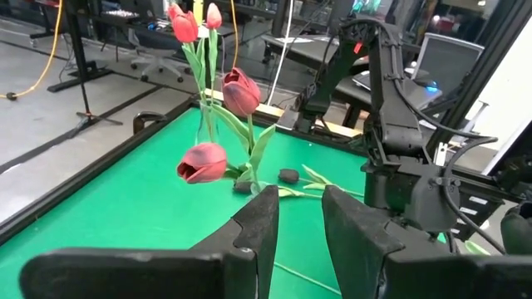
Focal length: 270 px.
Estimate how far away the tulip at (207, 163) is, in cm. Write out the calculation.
Actual size ~ 3.7 cm
Edges: (179, 163), (226, 163)
Size in the image = 226 - 179 = 47 px
Depth = focal length * actual size / size in the image = 270 * 3.7 / 47 = 21.3 cm
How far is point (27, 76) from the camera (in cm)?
257.6
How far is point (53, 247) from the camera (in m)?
0.397
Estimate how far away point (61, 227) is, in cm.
42.8
